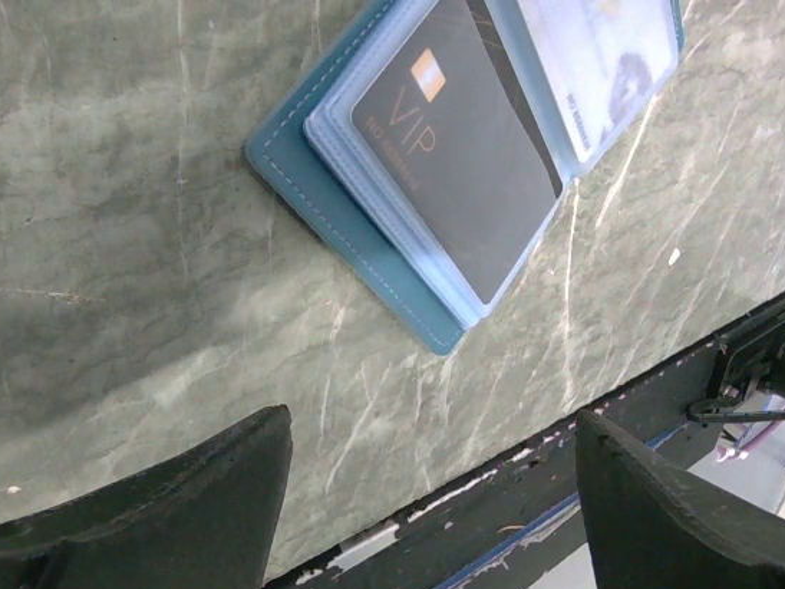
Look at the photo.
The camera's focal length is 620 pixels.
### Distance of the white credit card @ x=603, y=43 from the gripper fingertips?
That's about 0.137 metres.

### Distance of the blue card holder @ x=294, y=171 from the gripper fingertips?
That's about 0.069 metres.

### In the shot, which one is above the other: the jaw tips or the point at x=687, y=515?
The jaw tips appear above the point at x=687, y=515 in the shot.

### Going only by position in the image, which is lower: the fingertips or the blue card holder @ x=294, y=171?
In the image, the fingertips appear lower than the blue card holder @ x=294, y=171.

